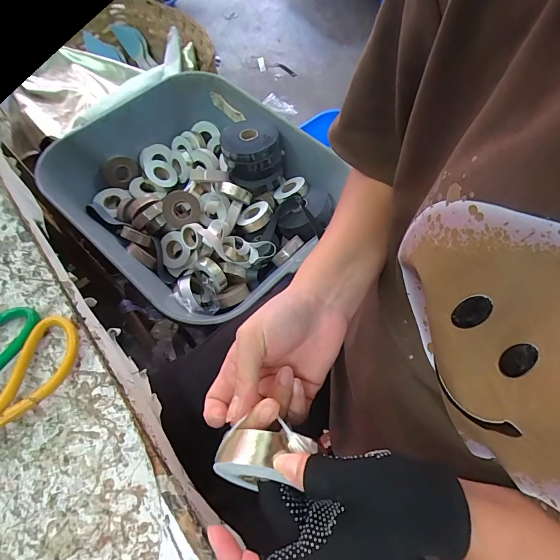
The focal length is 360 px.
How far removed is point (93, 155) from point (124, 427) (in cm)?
80.7

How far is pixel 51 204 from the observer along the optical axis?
734 mm

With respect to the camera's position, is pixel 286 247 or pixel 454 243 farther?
pixel 286 247

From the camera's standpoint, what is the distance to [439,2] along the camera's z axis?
212mm

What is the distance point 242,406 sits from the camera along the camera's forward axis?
246mm

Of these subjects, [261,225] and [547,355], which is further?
[261,225]

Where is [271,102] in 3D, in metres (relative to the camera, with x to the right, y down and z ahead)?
(-0.033, -0.677, 1.384)

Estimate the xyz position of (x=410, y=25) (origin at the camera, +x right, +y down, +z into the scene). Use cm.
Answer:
(8.4, -16.3, 23.3)

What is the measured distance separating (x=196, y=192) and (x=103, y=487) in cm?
67.3

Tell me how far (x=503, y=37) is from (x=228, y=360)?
26.4cm

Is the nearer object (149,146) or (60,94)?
(149,146)

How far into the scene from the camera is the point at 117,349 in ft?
1.430

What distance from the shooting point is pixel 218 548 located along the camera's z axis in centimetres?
21.2

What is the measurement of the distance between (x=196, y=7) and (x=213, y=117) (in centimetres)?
156.0

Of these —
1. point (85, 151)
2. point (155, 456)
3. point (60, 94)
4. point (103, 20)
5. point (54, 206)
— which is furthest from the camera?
point (103, 20)

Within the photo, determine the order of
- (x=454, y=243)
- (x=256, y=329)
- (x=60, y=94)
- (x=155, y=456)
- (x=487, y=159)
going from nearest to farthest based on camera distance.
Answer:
(x=487, y=159), (x=454, y=243), (x=256, y=329), (x=155, y=456), (x=60, y=94)

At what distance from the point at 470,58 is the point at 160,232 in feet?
2.383

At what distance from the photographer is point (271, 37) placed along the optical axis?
5.864 feet

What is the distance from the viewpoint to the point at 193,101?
0.939 m

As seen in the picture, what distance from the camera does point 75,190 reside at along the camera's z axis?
0.854 m

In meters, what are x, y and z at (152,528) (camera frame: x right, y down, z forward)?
(-0.099, 0.191, 0.279)

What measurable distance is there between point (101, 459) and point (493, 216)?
33.6 centimetres

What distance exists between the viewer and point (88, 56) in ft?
4.200
